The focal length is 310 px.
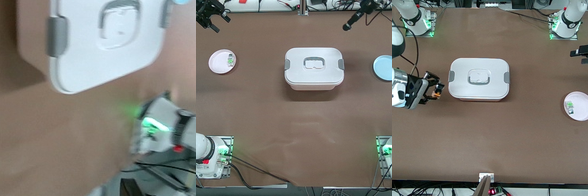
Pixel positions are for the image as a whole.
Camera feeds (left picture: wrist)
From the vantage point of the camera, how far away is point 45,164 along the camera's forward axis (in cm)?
83.4

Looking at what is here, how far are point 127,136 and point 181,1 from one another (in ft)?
1.600

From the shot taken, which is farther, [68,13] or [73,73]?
[73,73]

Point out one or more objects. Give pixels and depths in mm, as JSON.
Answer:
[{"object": "box", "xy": [109, 23], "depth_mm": 564}]

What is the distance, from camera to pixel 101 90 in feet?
2.938

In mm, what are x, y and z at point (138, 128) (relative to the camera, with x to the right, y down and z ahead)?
(138, 104, 1135)

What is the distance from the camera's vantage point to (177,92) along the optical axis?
4.227 ft

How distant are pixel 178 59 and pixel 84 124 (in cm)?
50.0

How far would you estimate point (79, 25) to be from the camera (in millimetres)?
513

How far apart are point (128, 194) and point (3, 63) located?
52.1 cm

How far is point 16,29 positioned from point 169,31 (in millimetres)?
617

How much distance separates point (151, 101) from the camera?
1146 mm

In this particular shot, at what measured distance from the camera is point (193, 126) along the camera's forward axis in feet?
3.436

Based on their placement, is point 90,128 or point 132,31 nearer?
point 132,31

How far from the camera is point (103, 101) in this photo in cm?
92.3

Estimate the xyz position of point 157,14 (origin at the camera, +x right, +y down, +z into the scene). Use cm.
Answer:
(12.6, -18.1, 67.1)

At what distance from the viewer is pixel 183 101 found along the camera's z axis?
1367 mm

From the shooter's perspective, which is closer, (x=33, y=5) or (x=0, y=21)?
(x=33, y=5)
